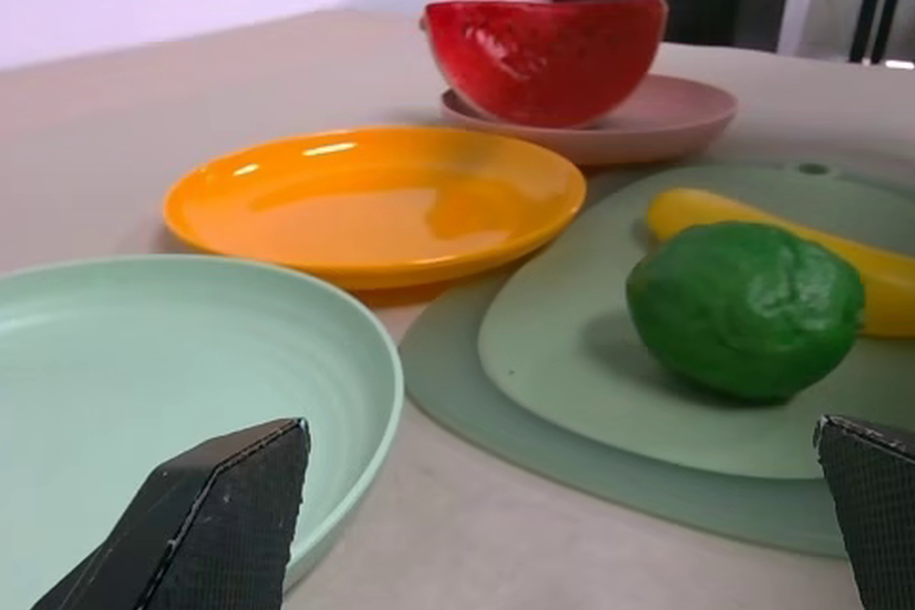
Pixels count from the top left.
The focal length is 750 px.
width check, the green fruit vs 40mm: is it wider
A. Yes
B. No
A. Yes

